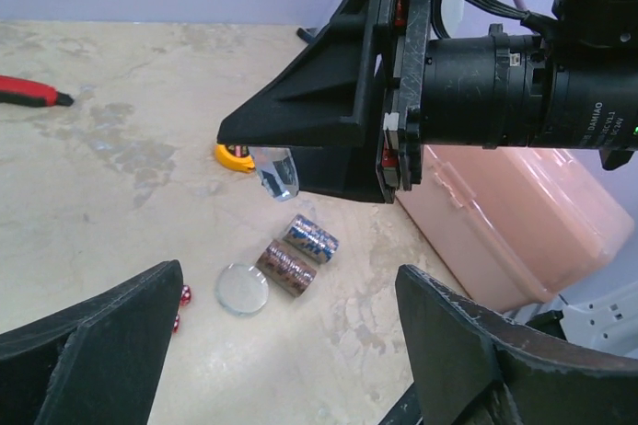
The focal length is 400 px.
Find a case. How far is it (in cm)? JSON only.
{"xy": [523, 224], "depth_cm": 55.6}
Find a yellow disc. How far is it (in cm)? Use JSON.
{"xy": [233, 157], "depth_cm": 56.1}
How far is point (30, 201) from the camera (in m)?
0.414
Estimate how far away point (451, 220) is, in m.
0.634
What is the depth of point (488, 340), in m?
0.078
